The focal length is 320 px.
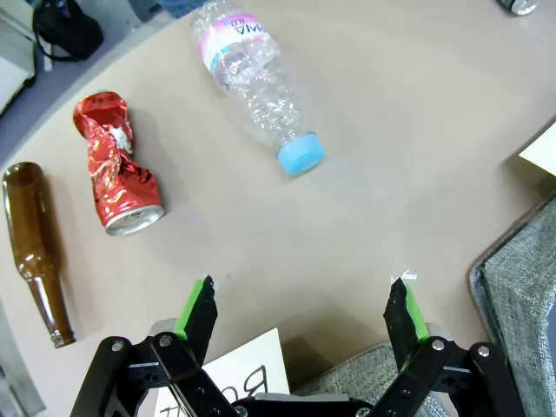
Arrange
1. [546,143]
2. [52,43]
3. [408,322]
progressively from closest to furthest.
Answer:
[408,322] → [546,143] → [52,43]

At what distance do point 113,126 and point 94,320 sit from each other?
187mm

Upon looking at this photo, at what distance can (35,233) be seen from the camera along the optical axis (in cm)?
25.0

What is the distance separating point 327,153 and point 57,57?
80.89 inches

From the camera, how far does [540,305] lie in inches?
4.74

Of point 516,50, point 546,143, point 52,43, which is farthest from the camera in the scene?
point 52,43

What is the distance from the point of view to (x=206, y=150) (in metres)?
0.260

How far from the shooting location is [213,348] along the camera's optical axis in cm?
24.3

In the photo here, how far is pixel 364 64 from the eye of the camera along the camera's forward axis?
246 millimetres

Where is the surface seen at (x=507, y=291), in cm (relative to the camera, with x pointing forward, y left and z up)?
(15.9, -14.7, -5.0)

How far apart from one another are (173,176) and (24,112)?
6.995ft

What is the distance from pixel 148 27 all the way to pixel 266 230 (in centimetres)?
172.9

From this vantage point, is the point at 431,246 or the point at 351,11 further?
the point at 351,11

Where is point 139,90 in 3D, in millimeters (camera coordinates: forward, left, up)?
(279, 139, 123)

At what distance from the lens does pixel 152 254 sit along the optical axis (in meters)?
0.259

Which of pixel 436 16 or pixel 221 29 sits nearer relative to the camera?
pixel 221 29

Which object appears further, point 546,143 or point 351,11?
point 351,11

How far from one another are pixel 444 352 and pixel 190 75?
0.951ft

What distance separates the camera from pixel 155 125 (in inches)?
10.68

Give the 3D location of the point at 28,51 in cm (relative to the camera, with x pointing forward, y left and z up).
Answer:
(147.0, 173.6, 112.3)

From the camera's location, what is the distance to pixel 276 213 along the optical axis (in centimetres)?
24.6

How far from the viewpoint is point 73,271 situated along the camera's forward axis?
0.272m

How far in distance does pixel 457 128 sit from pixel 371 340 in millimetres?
187
